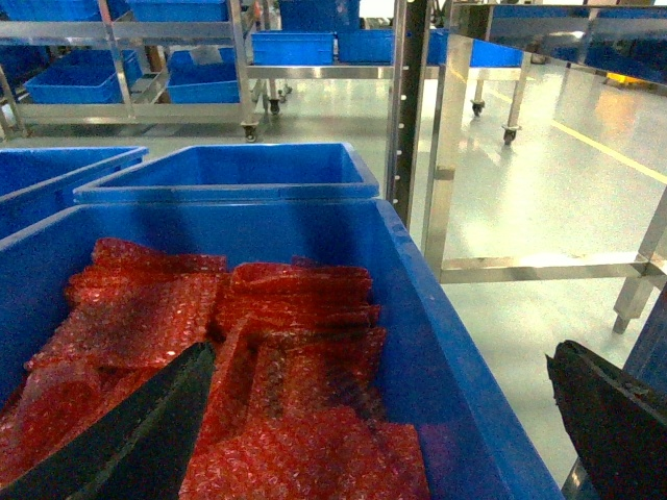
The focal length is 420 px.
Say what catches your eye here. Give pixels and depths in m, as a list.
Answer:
- blue bin (438,366): 0.210 m

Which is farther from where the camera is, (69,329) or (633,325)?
(633,325)

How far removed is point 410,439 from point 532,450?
0.103m

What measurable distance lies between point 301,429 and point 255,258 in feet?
0.908

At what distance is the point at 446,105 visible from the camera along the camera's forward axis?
67.5cm

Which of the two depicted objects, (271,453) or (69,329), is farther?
(69,329)

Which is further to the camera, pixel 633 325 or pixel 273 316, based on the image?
pixel 633 325

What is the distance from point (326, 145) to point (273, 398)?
686mm

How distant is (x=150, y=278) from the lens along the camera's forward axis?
0.417 metres

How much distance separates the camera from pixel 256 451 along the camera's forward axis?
226 mm

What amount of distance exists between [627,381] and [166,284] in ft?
1.271

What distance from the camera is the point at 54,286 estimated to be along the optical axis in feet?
1.289

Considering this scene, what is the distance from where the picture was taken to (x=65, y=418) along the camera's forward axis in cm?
27.0

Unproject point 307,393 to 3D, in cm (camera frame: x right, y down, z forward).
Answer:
(-2.6, 10.5, 32.5)

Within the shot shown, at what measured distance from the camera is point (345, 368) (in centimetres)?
37.1

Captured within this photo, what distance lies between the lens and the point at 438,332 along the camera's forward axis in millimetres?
216

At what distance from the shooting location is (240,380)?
12.23 inches

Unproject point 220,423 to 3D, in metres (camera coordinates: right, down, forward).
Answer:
(-0.077, 0.106, 0.268)
